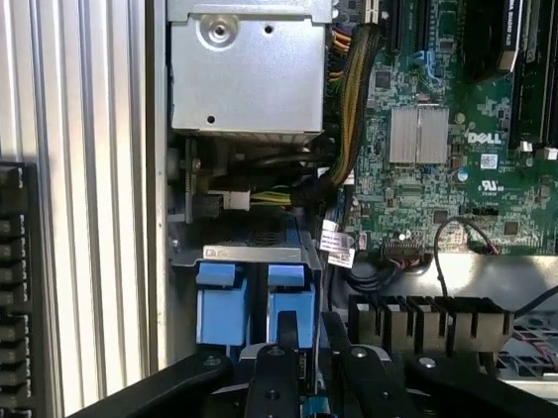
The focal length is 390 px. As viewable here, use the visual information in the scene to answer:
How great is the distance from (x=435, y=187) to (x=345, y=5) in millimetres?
158

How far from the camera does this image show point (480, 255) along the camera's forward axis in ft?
1.078

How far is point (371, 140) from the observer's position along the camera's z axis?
0.306 metres

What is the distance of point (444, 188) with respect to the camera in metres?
0.310

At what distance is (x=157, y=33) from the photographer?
6.10 inches

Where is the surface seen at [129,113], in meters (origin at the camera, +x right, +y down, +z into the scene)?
(-0.128, -0.082, 0.331)

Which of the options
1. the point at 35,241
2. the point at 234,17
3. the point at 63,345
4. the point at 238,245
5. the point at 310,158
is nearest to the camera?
the point at 234,17

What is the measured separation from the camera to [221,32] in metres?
0.157

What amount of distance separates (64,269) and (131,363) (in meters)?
0.105

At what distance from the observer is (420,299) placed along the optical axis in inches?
10.58

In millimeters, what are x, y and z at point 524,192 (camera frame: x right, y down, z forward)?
(198, -13, 310)

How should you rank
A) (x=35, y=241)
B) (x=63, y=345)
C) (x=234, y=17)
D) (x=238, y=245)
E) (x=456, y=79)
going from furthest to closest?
(x=63, y=345), (x=35, y=241), (x=456, y=79), (x=238, y=245), (x=234, y=17)

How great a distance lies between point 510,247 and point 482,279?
0.037m

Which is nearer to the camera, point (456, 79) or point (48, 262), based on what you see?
point (456, 79)

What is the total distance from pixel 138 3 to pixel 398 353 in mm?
334

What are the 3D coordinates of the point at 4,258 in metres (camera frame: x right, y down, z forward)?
(-0.217, 0.039, 0.307)

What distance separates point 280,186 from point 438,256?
0.530 ft

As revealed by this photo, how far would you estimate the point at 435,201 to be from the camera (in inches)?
12.28

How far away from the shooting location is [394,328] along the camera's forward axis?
9.72 inches

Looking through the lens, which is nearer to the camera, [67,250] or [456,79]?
[456,79]

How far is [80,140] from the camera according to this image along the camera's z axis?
0.333m
